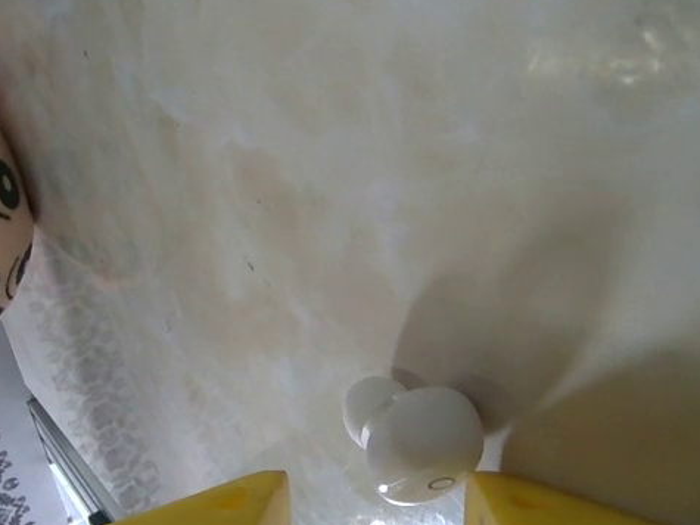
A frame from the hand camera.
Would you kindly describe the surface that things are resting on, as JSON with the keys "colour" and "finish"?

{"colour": "pale beige and grey, mottled", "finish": "slightly shiny"}

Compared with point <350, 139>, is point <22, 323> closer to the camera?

no

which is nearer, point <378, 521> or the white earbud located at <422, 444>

Looks like the white earbud located at <422, 444>.

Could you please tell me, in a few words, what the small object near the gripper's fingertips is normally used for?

Listening to audio

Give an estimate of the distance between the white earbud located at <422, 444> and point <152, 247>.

roughly 11.8 centimeters

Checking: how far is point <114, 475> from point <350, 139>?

Roughly 33.5 centimeters.

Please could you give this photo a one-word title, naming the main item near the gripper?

Earbud

